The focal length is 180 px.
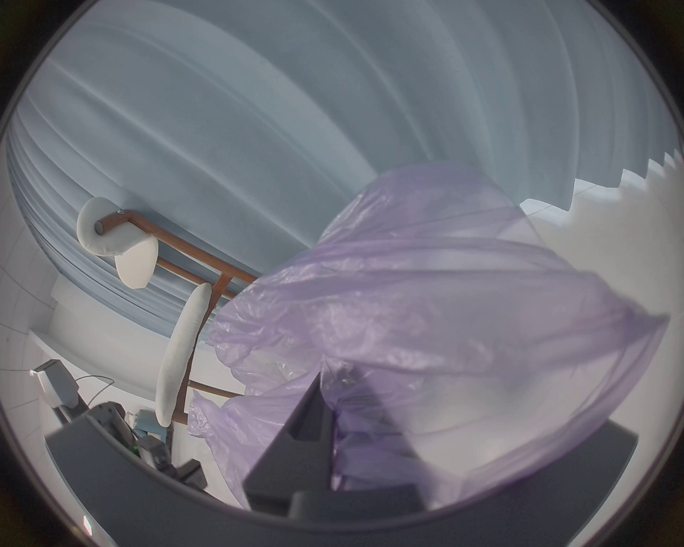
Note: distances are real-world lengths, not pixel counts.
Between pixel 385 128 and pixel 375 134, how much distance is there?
0.024m

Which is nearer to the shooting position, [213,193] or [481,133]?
[481,133]

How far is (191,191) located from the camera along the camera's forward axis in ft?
1.058

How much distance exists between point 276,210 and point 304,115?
171mm

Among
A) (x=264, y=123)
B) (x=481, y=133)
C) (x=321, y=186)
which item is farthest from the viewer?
(x=321, y=186)

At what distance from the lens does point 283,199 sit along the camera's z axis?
31.7cm

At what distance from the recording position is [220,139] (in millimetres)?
225

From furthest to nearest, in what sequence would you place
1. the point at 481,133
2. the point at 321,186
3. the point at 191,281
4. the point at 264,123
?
the point at 191,281 > the point at 321,186 > the point at 264,123 > the point at 481,133

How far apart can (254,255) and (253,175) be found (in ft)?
0.755

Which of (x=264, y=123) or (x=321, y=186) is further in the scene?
(x=321, y=186)

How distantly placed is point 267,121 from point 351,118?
0.490 ft

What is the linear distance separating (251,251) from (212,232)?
108mm

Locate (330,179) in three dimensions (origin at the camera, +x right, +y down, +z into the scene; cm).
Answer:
(-1.9, -18.1, 32.8)

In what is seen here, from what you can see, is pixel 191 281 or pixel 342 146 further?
pixel 191 281

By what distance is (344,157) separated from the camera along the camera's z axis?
240 millimetres

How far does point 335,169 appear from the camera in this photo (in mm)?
282

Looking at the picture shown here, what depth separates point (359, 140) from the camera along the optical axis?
0.695 ft

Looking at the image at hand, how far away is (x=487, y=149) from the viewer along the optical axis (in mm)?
187

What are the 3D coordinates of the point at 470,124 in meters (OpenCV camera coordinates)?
(0.175, -0.203, 0.174)

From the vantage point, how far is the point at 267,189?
0.296m

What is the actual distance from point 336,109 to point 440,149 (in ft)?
0.659

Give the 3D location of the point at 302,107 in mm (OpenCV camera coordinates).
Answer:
(-47, -206, 176)

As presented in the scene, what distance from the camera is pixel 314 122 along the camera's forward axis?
198 millimetres
